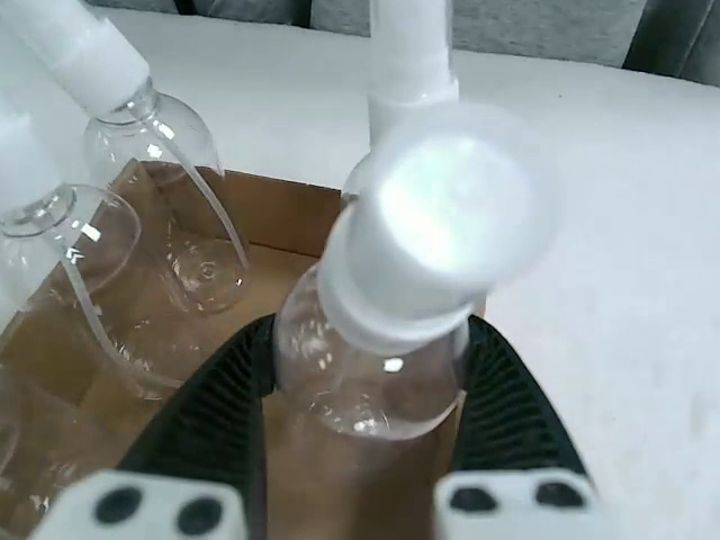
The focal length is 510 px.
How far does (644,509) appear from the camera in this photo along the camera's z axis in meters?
0.204

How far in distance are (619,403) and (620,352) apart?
27 millimetres

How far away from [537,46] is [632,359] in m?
0.215

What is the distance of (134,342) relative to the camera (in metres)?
0.236

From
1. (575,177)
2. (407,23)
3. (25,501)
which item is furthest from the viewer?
(575,177)

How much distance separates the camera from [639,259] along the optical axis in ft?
0.920

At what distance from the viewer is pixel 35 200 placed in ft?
0.442

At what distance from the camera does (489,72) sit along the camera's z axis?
0.372 meters

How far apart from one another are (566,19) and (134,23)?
0.327 m

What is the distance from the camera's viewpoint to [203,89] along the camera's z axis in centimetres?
36.0

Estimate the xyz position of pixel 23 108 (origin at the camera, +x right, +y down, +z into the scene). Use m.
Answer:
(-0.235, -0.110, 0.344)

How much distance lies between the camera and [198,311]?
24.6cm

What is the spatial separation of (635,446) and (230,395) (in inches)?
7.50

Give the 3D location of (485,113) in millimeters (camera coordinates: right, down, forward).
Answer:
(77, -104, 337)

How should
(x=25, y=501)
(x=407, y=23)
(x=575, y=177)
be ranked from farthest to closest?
(x=575, y=177) → (x=25, y=501) → (x=407, y=23)

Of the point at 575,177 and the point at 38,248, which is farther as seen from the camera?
the point at 575,177

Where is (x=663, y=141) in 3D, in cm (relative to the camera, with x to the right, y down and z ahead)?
(19.5, -8.6, 33.8)

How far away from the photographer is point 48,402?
0.678ft

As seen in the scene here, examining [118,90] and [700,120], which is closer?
[118,90]

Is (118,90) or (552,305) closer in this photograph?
(118,90)

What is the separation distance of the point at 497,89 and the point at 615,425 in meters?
0.243

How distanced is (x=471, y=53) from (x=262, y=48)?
6.27 inches

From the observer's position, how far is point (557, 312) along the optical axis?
25.9 centimetres
